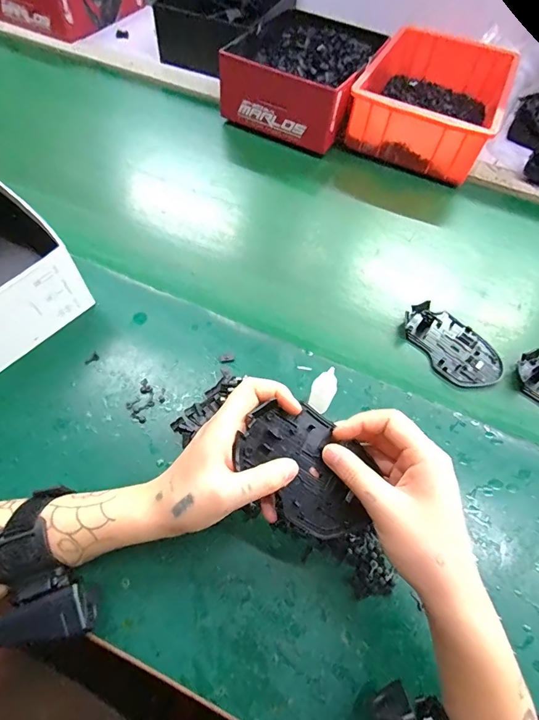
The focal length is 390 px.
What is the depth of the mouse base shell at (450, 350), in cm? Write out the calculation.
Endpoints: (407, 311), (492, 385)
True size ~ 12.7 cm
Apparent size = sqrt((492 - 407)**2 + (385 - 311)**2) = 113 px
Depth = focal length * true size / apparent size = 390 * 12.7 / 113 = 43.8 cm
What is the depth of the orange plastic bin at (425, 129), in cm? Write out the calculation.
Endpoints: (355, 82), (500, 126)
True size ~ 24.6 cm
Apparent size = sqrt((500 - 355)**2 + (126 - 82)**2) = 152 px
Depth = focal length * true size / apparent size = 390 * 24.6 / 152 = 63.1 cm
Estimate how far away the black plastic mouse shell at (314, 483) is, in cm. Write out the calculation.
Endpoints: (268, 401), (324, 541)
True size ~ 11.2 cm
Apparent size = sqrt((324 - 268)**2 + (541 - 401)**2) = 151 px
Depth = focal length * true size / apparent size = 390 * 11.2 / 151 = 28.9 cm
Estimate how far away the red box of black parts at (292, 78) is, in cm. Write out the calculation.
Endpoints: (218, 51), (349, 101)
True size ~ 22.6 cm
Apparent size = sqrt((349 - 218)**2 + (101 - 51)**2) = 140 px
Depth = focal length * true size / apparent size = 390 * 22.6 / 140 = 63.0 cm
